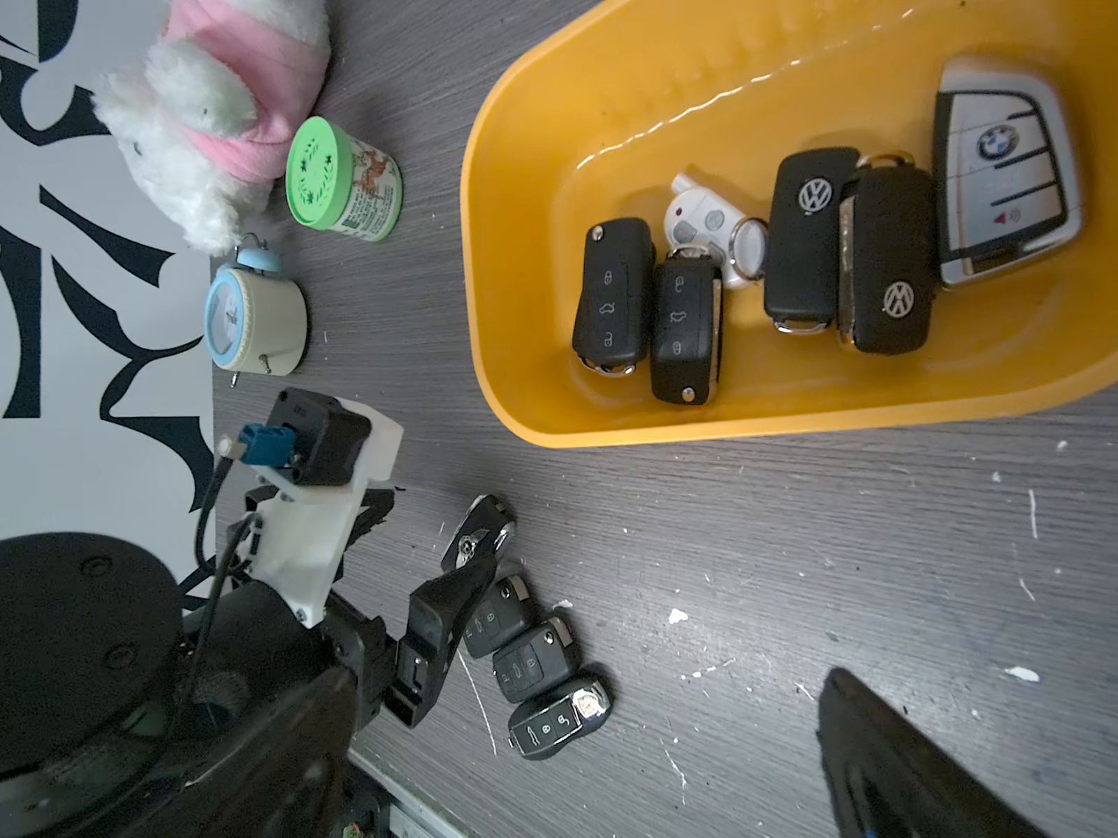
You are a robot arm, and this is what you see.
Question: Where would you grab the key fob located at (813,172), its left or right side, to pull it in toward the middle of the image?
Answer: left

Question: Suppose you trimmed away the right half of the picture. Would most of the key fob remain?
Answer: no

